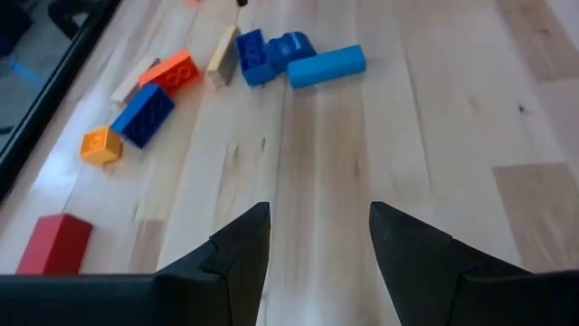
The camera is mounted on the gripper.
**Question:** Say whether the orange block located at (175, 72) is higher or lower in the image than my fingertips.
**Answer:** Higher.

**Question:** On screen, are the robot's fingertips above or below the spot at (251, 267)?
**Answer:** Above.

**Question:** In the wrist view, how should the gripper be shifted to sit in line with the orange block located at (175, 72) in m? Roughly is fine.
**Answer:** Left: 0.14 meters and up: 0.04 meters.

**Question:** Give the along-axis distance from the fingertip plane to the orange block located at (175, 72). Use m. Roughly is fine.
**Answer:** 0.25 meters.

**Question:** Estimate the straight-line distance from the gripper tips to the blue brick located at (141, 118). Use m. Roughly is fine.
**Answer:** 0.27 meters.

